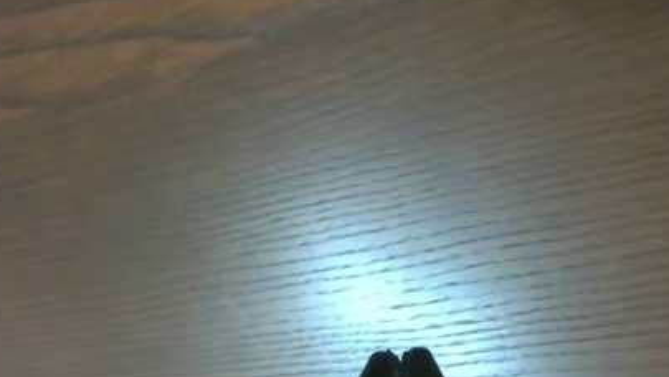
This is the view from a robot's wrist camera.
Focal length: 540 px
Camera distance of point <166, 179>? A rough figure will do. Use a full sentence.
Point <166, 179> lies at roughly 22 centimetres from the camera.
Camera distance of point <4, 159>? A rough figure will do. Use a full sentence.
Point <4, 159> lies at roughly 24 centimetres from the camera.
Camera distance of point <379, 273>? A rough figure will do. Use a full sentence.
Point <379, 273> lies at roughly 20 centimetres from the camera.
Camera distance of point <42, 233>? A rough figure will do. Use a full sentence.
Point <42, 233> lies at roughly 24 centimetres from the camera.
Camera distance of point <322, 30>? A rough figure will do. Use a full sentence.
Point <322, 30> lies at roughly 18 centimetres from the camera.
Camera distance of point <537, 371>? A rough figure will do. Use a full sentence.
Point <537, 371> lies at roughly 20 centimetres from the camera.
